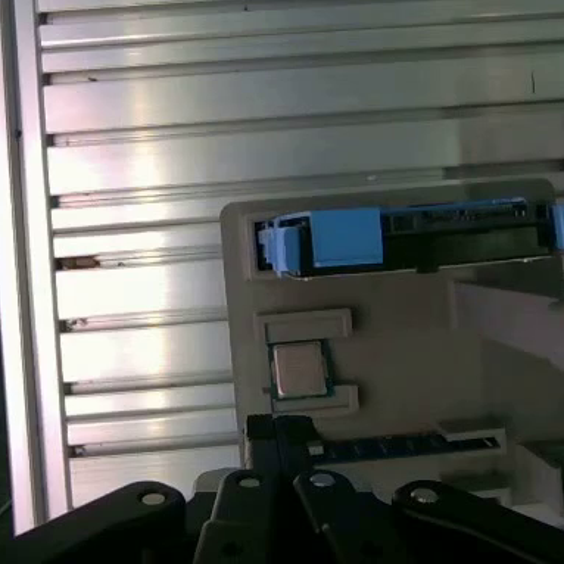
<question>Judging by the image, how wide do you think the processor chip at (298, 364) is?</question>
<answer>Probably around 1.3 in.</answer>
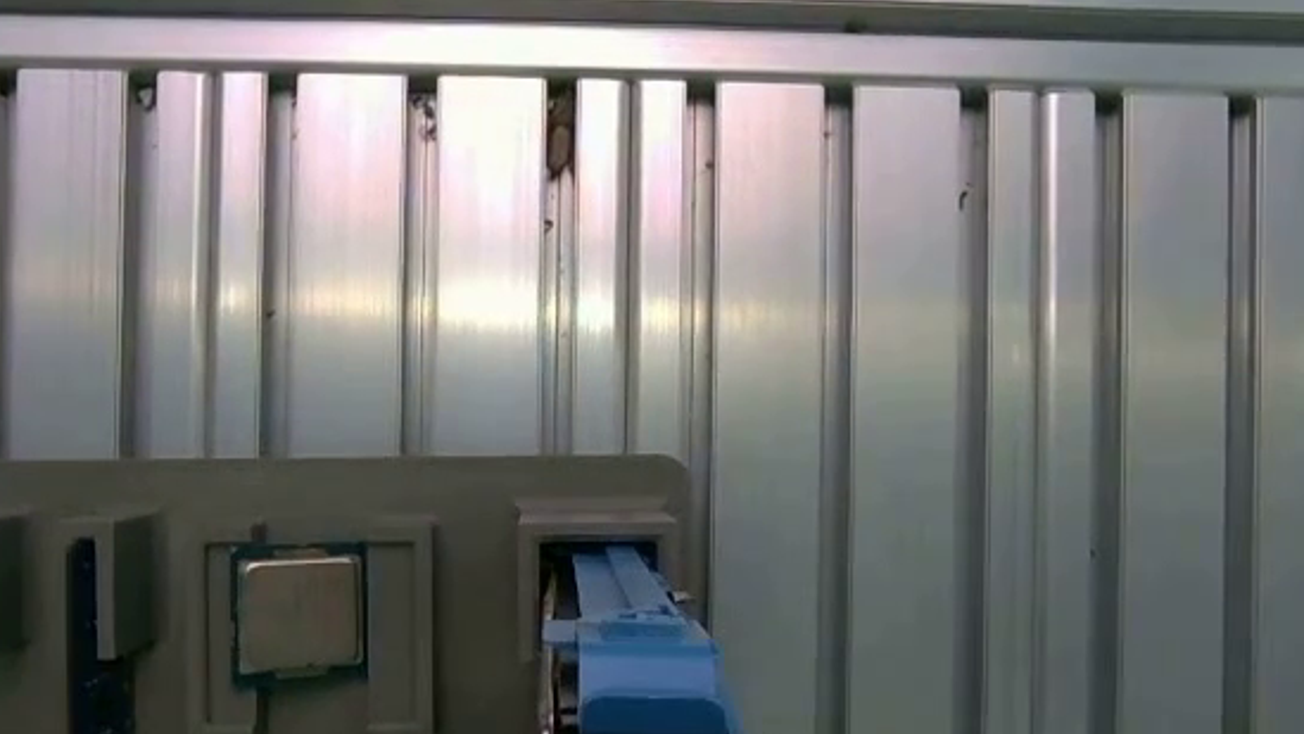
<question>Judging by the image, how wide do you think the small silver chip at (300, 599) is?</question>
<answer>Probably around 1.3 in.</answer>
